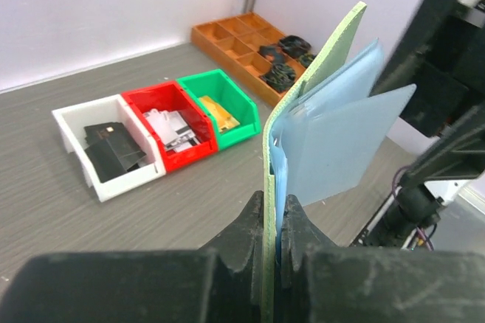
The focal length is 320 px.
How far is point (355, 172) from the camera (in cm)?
19.4
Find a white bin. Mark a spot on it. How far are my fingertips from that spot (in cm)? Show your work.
Where the fingertips would meet: at (271, 198), depth ≈ 14.9 cm
White bin: at (104, 110), depth ≈ 61.4 cm
Ahead = object depth - fingertip depth = 61.4 - 14.9 = 46.5 cm
Right of the fingertips ≈ -33.2 cm
Down from the fingertips ≈ -11.4 cm
Distance = √(ahead² + right² + down²) = √(46.5² + (-33.2)² + (-11.4)²) = 58.3 cm
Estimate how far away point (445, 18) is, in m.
0.214
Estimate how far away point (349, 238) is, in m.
0.663
